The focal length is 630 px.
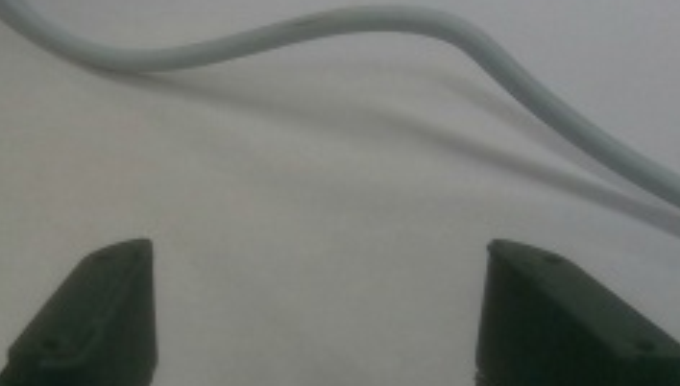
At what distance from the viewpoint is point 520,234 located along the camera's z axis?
0.578 feet

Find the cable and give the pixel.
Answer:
(350, 24)

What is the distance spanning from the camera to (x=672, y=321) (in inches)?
6.37

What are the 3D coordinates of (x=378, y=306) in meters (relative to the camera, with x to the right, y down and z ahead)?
(0.009, 0.029, 0.158)

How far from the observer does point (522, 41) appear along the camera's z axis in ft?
0.761

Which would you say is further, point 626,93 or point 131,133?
point 626,93

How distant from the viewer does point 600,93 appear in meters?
0.216

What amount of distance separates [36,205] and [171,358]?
65 millimetres

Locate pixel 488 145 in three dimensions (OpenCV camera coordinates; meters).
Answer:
(0.044, -0.014, 0.197)

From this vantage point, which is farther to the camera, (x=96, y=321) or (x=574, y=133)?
(x=574, y=133)

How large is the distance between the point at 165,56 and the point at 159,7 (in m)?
0.035

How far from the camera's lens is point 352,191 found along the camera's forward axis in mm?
182

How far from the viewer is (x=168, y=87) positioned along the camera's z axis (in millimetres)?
206

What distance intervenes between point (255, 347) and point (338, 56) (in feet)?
0.373

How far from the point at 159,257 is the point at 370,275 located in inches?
2.19

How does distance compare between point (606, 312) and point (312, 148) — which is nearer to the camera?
point (606, 312)

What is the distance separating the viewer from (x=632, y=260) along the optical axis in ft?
0.568

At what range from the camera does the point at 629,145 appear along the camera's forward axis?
0.201 m
